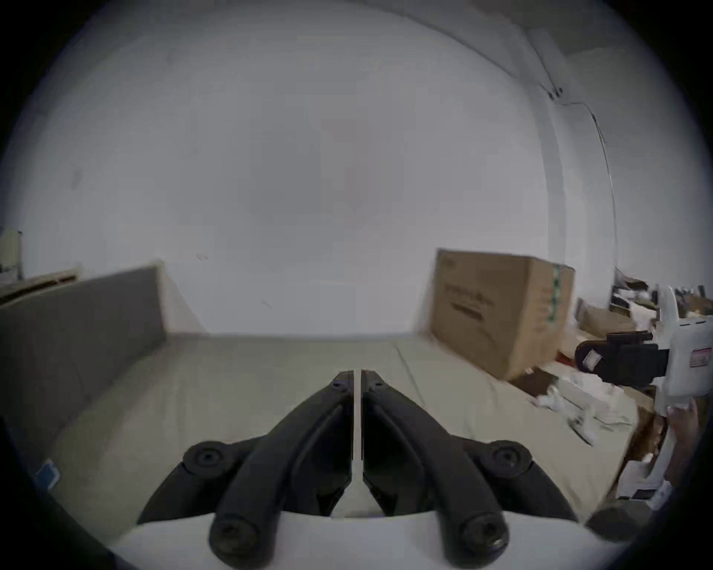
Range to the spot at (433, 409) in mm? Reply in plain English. Approximately 540 mm.
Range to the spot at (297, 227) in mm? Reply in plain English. Approximately 949 mm.
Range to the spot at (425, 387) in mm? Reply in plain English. Approximately 658 mm.
